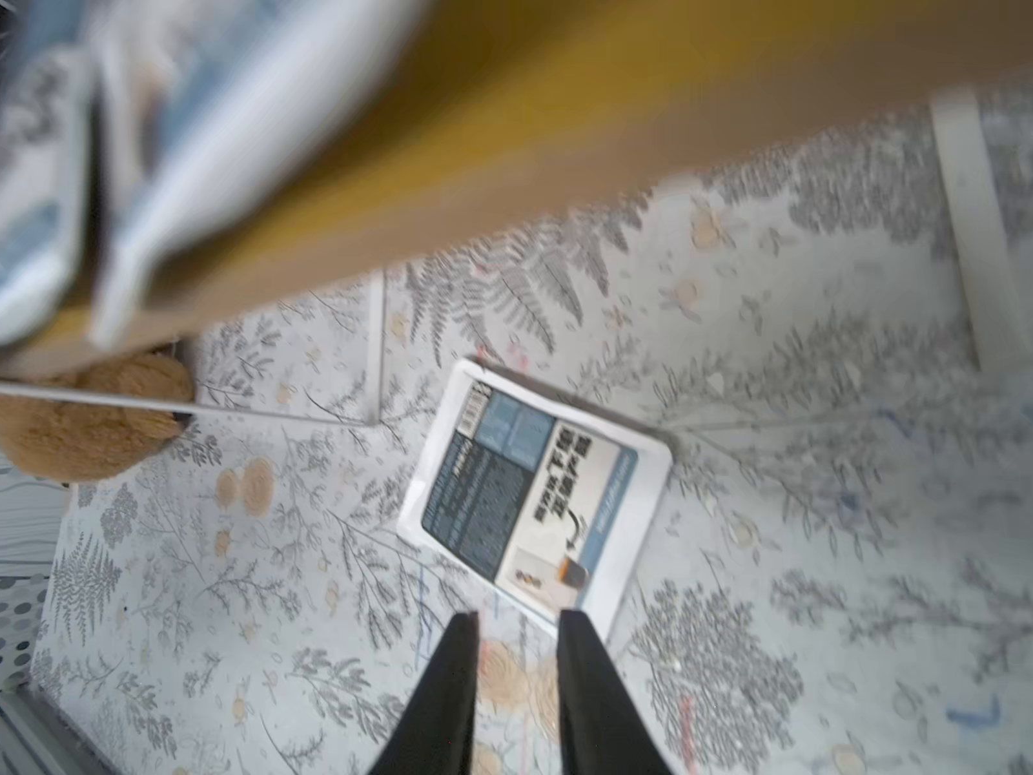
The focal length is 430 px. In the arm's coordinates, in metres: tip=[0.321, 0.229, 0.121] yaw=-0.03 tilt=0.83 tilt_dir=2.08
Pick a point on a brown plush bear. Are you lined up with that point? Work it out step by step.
Brown plush bear: pixel (69, 442)
Where the gripper would land if lowered straight down: (641, 566)
Error right in the image ~ -0.400 m
Error up in the image ~ 0.057 m
Image right, in the arm's axes = (cos(yaw), sin(yaw)) = (cos(-0.03), sin(-0.03)) = (1.000, -0.030)
Image up, in the arm's axes = (-sin(yaw), cos(yaw)) = (0.030, 1.000)
Move = error right * image right + error up * image up = -0.400 * (1.000, -0.030) + 0.057 * (0.030, 1.000) = (-0.398, 0.069) m
Target = tip + move = (0.321, 0.229) + (-0.398, 0.069) = (-0.077, 0.298) m
Length of the move = sqrt((-0.398)**2 + 0.069**2) = 0.404 m
Lined up (within 0.02 m)? 0.404 >= 0.02, so no
